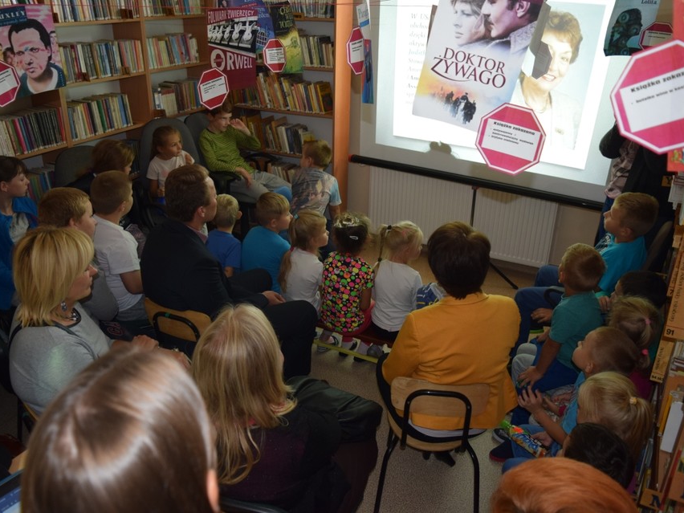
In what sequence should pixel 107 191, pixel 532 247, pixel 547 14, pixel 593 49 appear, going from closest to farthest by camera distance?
pixel 547 14
pixel 107 191
pixel 593 49
pixel 532 247

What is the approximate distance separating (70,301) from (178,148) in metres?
2.30

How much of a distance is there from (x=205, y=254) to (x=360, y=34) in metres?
1.34

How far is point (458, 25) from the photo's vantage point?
170 cm

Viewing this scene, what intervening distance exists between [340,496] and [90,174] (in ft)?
8.76

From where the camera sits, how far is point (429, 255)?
2040 mm

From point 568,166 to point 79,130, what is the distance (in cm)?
349

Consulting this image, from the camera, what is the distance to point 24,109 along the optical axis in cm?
376

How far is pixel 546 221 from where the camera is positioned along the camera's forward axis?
4142 millimetres

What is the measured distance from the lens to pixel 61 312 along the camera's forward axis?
1.88 m

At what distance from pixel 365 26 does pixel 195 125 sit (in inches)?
94.6

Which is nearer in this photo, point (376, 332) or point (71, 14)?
point (376, 332)

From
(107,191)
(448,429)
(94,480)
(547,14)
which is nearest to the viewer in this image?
(94,480)

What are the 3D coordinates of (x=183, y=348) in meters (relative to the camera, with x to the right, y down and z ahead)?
(-0.72, 0.42, 2.49)

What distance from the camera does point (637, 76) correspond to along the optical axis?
111 centimetres

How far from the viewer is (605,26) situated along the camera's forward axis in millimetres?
3295

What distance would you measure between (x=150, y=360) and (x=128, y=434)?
10 cm

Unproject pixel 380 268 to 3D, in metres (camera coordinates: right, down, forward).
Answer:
(0.19, 0.06, 2.75)

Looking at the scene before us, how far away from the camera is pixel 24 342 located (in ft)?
5.75

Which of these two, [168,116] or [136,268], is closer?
[136,268]

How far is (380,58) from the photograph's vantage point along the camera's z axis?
4.27m

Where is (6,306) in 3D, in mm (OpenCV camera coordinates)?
(-1693, 252, 2740)

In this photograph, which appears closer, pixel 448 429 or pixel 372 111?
pixel 448 429
